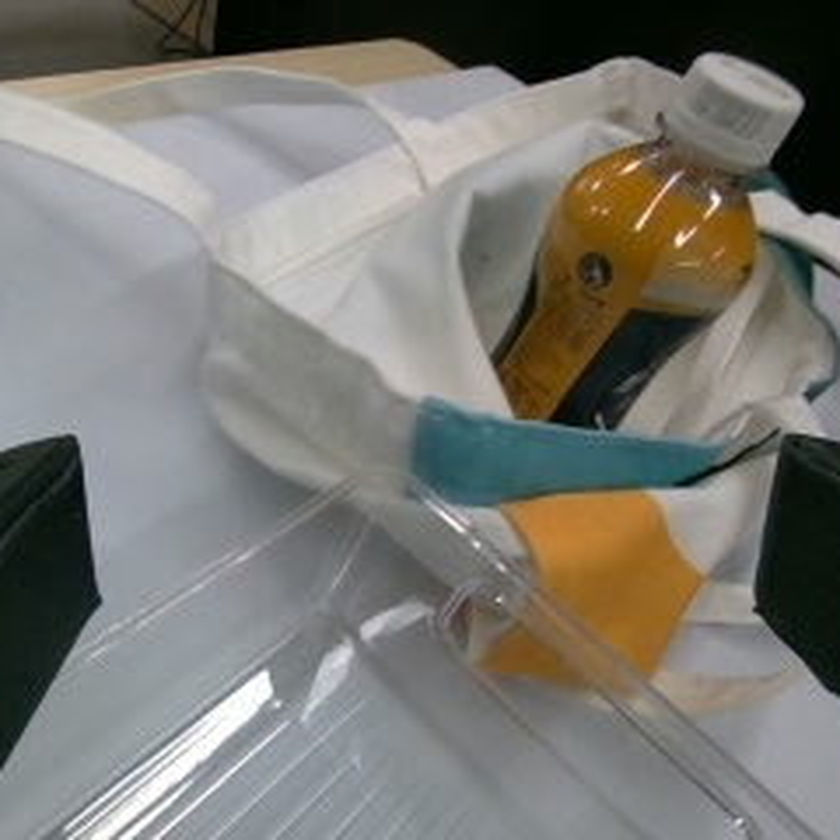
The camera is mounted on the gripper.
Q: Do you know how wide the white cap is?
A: 29 millimeters
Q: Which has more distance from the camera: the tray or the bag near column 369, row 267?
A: the bag
